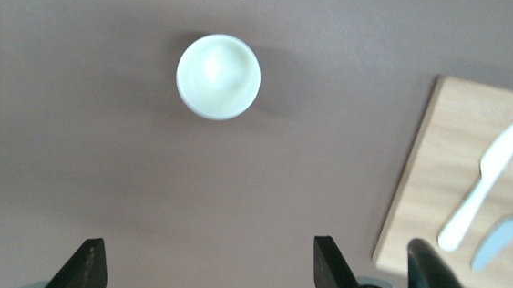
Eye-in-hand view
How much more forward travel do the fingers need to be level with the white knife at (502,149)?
21.2 centimetres.
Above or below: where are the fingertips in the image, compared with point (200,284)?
Above.
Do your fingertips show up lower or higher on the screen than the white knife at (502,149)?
Lower.
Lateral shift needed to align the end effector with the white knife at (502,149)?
30.4 centimetres to the right.
